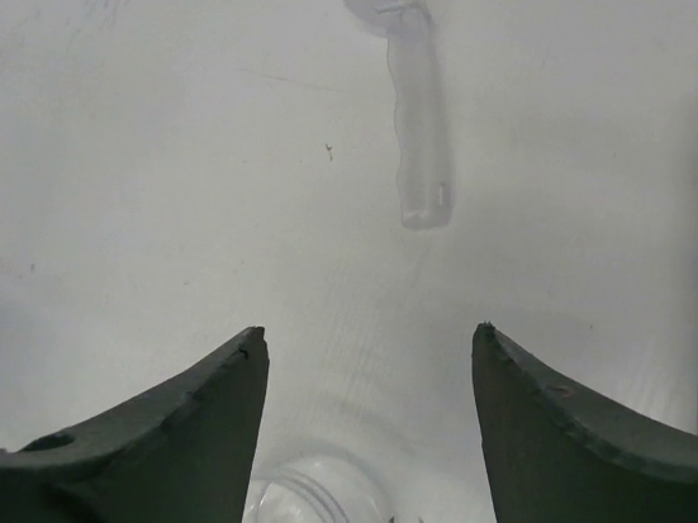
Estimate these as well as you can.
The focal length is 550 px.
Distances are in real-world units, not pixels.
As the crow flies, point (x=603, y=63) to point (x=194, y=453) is 282 mm.
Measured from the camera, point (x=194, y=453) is 89 mm away.
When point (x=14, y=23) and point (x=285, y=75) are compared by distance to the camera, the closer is point (x=285, y=75).
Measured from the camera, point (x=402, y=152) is 314 mm away.
